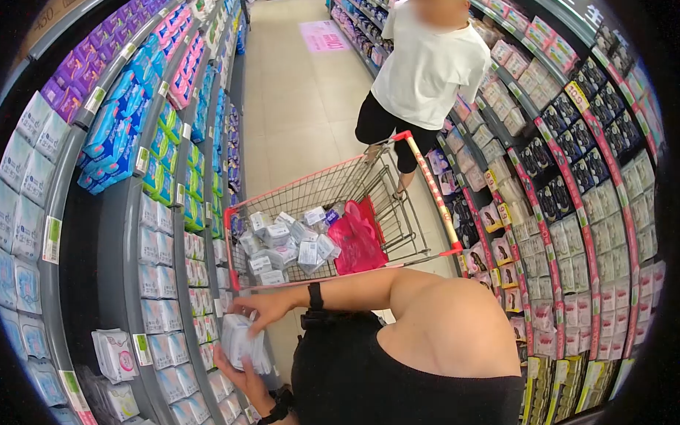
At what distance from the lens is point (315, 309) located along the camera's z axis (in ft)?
1.445

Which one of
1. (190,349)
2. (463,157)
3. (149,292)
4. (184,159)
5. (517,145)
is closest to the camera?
(149,292)

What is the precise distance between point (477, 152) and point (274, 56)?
2.182m

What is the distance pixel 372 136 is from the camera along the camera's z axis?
4.114ft

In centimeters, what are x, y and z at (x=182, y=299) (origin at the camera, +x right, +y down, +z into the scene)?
(-48.3, 27.8, 54.0)

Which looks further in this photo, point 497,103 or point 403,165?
point 403,165

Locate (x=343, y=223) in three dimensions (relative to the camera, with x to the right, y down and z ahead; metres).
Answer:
(0.017, 0.059, 1.175)

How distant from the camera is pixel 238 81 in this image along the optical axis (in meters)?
1.632

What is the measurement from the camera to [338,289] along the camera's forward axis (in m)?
0.432

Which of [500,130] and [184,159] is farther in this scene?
[500,130]

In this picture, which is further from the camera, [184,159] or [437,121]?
[437,121]

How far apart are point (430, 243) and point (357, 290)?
109.8cm

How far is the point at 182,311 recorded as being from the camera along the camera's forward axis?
0.517 m

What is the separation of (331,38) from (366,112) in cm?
179.6

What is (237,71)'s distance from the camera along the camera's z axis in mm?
1665

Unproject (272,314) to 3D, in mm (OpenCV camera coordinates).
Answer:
(-128, 200, 392)

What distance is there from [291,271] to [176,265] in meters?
0.554

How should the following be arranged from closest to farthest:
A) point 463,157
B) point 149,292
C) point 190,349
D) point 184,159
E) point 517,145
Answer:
point 149,292, point 190,349, point 184,159, point 517,145, point 463,157

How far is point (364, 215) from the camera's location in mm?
978

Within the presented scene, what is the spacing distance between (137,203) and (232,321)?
1.304 ft

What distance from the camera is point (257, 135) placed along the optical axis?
1.843m

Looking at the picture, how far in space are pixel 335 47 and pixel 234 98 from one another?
139.6cm

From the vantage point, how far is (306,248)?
924mm
